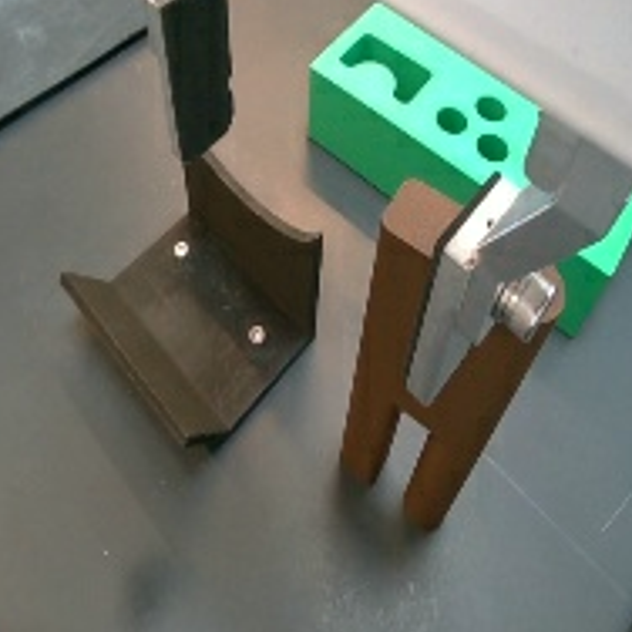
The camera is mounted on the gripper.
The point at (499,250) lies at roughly 10.5 cm from the camera.
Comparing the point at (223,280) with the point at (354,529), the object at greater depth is the point at (223,280).
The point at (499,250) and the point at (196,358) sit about 24.8 cm from each other.
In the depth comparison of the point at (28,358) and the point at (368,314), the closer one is the point at (368,314).
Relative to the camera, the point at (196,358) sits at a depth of 32.5 cm.
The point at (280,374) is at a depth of 32.9 cm.
